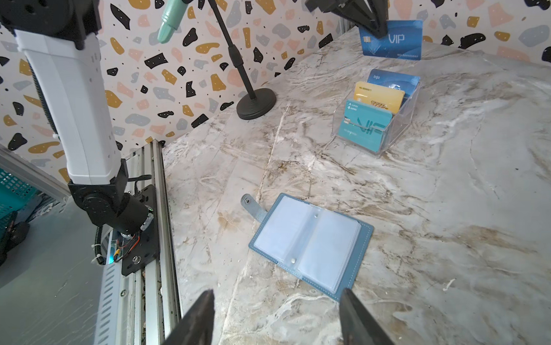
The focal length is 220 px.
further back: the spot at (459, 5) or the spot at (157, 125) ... the spot at (157, 125)
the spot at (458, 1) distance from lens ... 456 millimetres
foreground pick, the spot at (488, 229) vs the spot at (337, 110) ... the spot at (488, 229)
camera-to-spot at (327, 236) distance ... 299 millimetres
